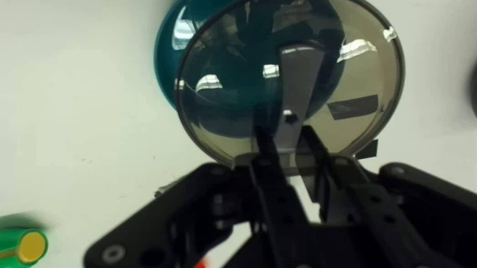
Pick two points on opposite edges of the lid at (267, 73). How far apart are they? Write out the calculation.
True size ≈ 10.7 cm
Endpoints: (178, 81), (403, 63)
Size in the image = sqrt((403 - 178)^2 + (81 - 63)^2) = 226 px
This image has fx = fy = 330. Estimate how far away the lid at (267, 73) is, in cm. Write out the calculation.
Distance from the camera = focal length * true size / size in the image = 330 * 10.7 / 226 = 15.6 cm
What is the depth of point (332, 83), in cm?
15.8
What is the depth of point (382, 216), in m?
0.09
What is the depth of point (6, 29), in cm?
21.5
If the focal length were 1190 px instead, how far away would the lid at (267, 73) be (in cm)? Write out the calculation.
Distance from the camera = focal length * true size / size in the image = 1190 * 10.7 / 226 = 56.3 cm
